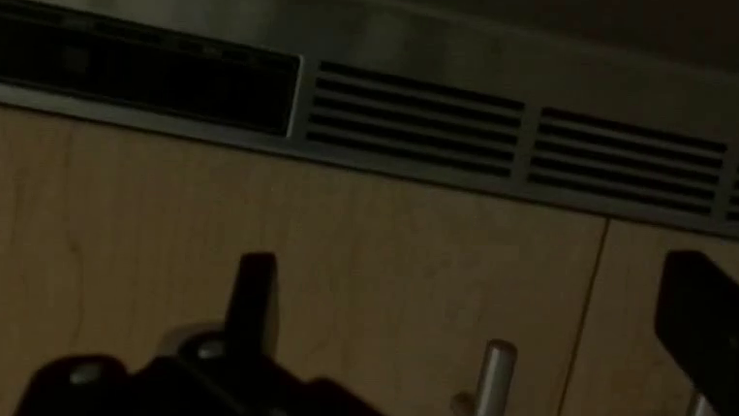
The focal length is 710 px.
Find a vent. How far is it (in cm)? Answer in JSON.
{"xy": [386, 115], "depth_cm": 26.6}
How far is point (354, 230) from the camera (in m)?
0.276
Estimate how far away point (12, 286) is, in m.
0.264
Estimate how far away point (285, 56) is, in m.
0.256
